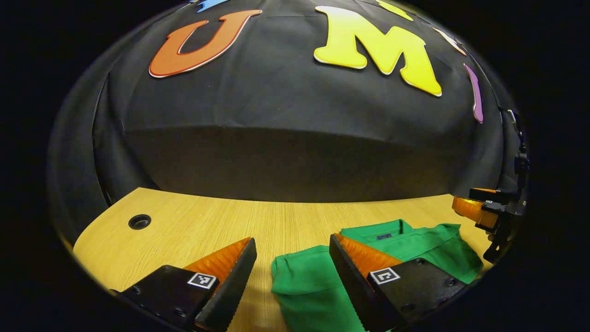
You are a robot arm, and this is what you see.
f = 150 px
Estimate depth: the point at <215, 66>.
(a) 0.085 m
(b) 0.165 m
(b) 0.165 m

